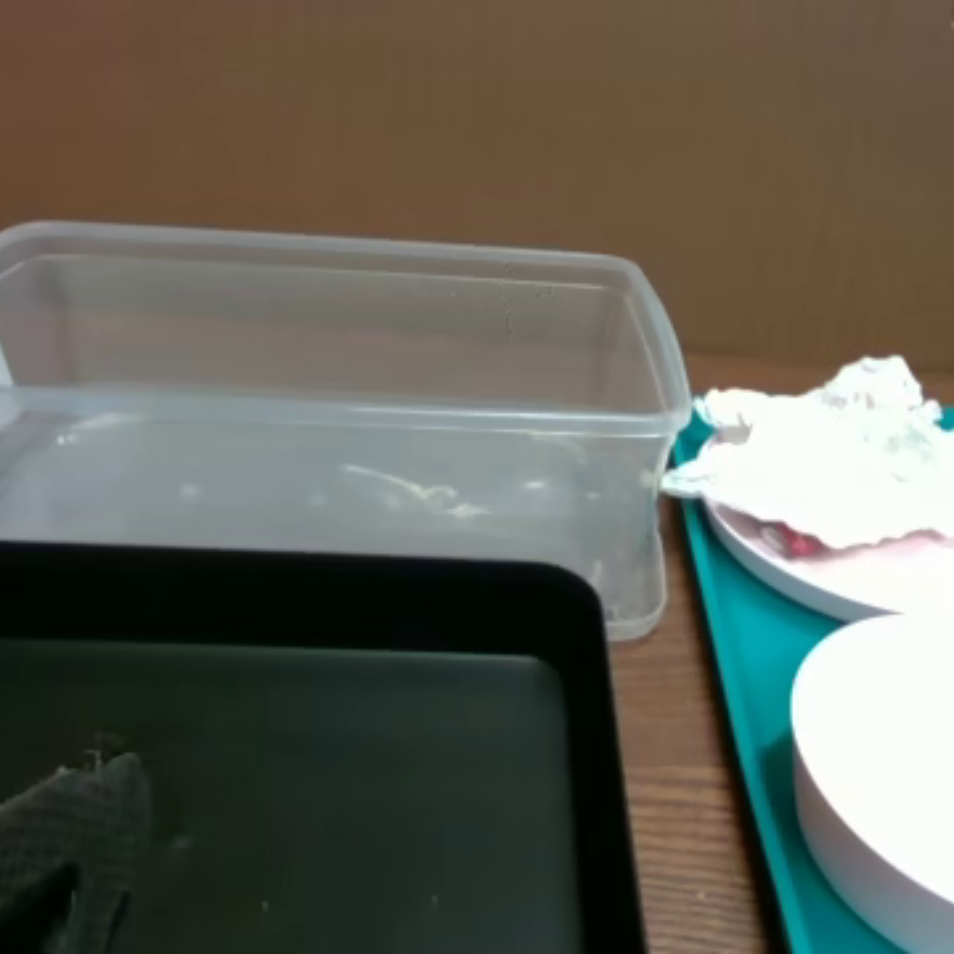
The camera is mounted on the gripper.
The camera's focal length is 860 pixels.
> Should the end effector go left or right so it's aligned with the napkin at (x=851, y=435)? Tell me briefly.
Confirmed: right.
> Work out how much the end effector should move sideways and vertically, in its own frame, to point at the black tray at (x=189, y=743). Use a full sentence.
Move the gripper 13 cm to the left and 14 cm down.
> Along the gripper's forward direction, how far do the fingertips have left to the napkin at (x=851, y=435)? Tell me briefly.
32 cm more.
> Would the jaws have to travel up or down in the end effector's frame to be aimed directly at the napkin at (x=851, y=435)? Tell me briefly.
It's down.
